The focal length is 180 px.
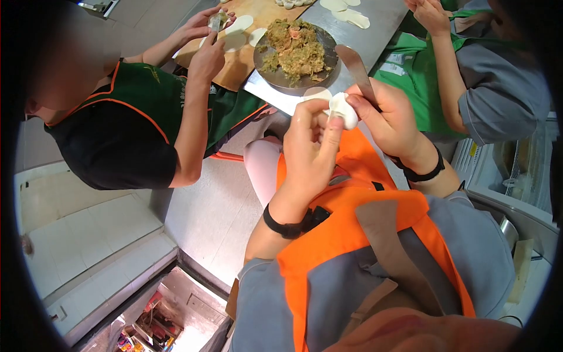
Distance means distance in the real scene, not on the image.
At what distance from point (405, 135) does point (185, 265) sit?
1864 millimetres

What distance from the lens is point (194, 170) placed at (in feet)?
1.311

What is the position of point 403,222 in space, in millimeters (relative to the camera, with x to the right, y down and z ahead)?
(161, 56, 210)

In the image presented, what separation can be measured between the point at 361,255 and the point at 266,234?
0.164 meters

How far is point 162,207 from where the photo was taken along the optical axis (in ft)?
4.115

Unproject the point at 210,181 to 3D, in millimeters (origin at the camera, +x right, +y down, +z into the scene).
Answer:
(-581, -3, 1241)

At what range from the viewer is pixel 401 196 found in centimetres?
23.8

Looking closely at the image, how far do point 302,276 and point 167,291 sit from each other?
2.411m

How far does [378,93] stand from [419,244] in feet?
0.633

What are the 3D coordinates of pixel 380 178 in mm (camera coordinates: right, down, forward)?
(265, -11, 475)

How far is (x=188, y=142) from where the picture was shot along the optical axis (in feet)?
1.164

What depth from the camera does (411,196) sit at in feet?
0.729

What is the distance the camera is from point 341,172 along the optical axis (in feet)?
1.650

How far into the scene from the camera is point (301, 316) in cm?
16.0

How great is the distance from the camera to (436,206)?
0.177 meters

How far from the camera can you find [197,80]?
322 mm

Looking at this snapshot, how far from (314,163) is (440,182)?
9.01 inches
